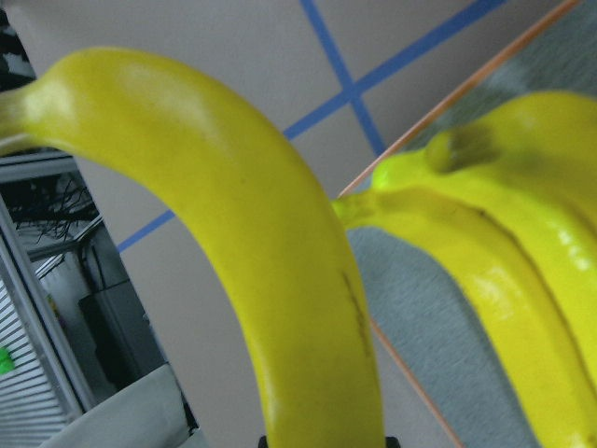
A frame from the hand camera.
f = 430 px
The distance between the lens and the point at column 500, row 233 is 21 centimeters.
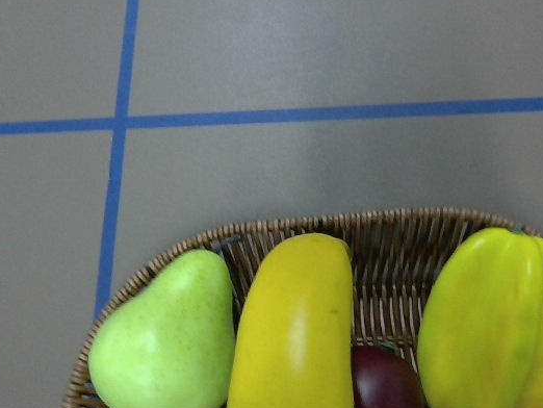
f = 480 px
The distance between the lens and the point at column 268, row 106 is 35 centimeters.
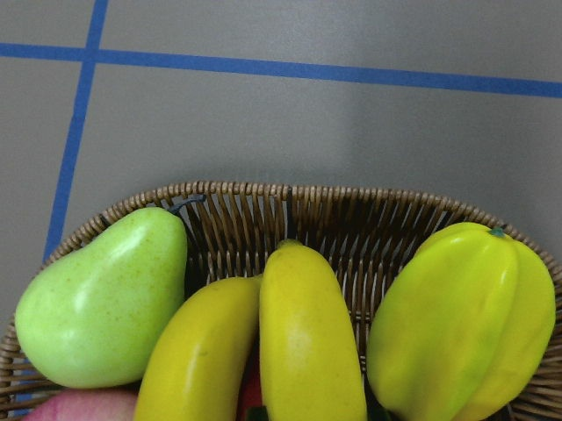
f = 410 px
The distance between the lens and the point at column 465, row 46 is 26 centimeters.
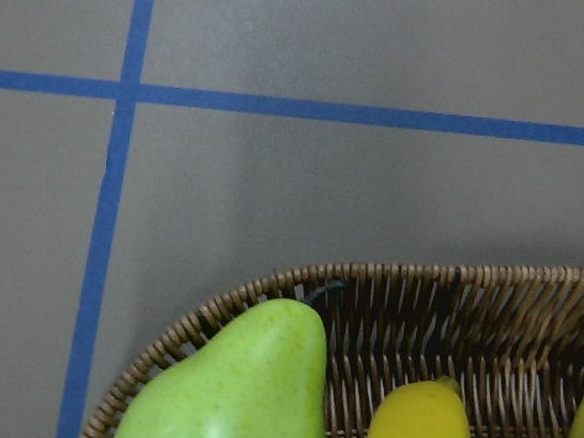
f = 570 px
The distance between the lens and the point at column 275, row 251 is 27 centimeters.
